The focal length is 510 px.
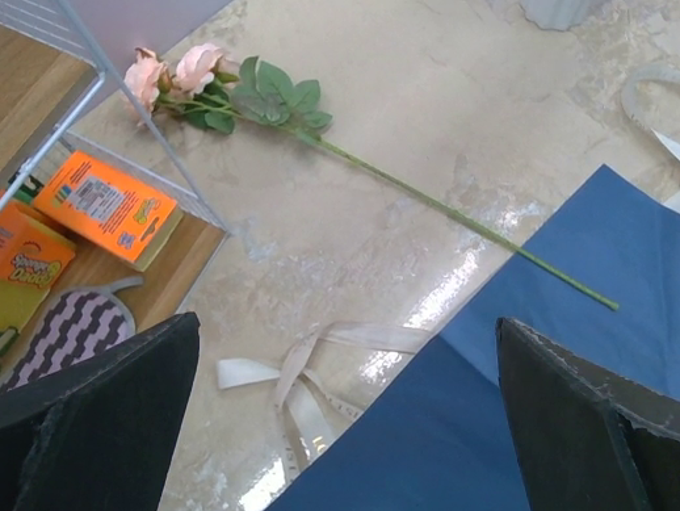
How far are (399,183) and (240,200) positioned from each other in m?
0.172

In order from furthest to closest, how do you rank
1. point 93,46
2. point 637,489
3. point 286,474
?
point 286,474
point 93,46
point 637,489

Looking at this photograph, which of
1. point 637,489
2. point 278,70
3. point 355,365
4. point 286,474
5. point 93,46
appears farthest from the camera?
point 278,70

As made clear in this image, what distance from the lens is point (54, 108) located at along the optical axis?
0.302 meters

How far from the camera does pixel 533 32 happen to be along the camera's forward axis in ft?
1.981

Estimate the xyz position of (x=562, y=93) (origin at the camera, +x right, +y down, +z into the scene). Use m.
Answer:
(0.257, -0.187, 0.569)

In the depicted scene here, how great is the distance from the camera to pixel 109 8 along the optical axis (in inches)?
21.72

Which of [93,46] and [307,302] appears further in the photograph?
[307,302]

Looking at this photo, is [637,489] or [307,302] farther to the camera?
[307,302]

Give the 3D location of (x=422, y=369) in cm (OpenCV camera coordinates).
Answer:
(6.4, 8.8, 39.4)

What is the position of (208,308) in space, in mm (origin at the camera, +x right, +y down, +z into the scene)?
(-130, 52, 519)

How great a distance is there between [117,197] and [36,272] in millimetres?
101

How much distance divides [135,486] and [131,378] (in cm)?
2.4

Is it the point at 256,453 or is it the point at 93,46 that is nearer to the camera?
the point at 93,46

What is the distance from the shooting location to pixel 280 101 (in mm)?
557

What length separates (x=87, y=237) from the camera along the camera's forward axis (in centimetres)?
49.2

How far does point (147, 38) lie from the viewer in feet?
1.998

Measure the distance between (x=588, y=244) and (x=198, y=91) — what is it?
44.3cm

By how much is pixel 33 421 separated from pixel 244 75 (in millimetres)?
540

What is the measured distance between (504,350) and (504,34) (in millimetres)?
576

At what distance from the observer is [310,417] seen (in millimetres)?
473

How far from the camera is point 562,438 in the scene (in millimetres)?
97

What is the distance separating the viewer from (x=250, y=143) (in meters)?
0.582
